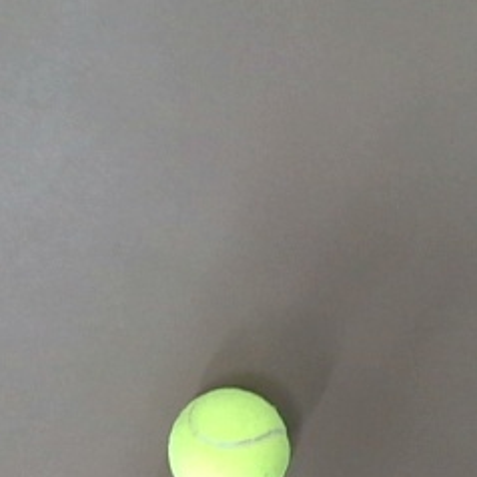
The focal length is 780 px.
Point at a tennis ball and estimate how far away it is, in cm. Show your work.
Pixel: (229, 449)
Endpoints: (167, 449), (291, 449)
Span in pixels = 291 − 167 = 124 px
Real span ≈ 6.9 cm
Distance from the camera = focal length × real span / span in pixels = 780 × 6.9 / 124 = 43.4 cm
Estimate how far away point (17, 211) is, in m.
0.431
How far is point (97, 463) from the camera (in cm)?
46.3
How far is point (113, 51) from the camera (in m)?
0.414
